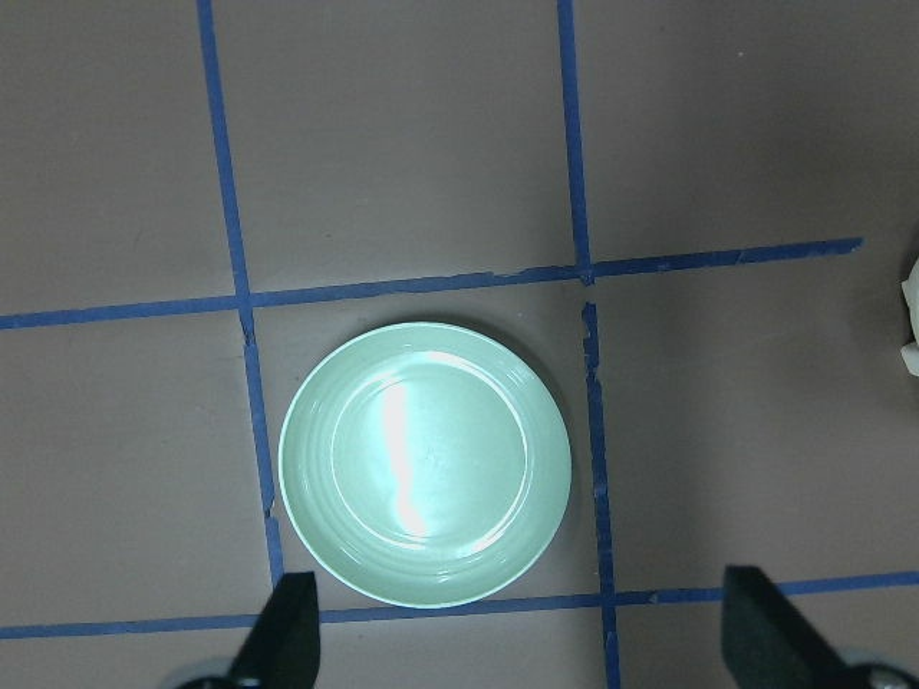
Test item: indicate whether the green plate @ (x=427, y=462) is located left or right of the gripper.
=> I'd say left.
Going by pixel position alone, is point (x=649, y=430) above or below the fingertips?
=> Point (x=649, y=430) appears above the fingertips in the shot.
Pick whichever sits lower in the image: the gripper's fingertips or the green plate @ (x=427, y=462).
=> In the image, the gripper's fingertips appear lower than the green plate @ (x=427, y=462).
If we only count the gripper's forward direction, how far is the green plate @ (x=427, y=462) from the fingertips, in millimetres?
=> That'd be 319 millimetres.
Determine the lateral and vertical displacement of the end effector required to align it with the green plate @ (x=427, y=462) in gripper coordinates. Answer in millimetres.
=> It's 39 millimetres left and 61 millimetres down in the gripper's frame.
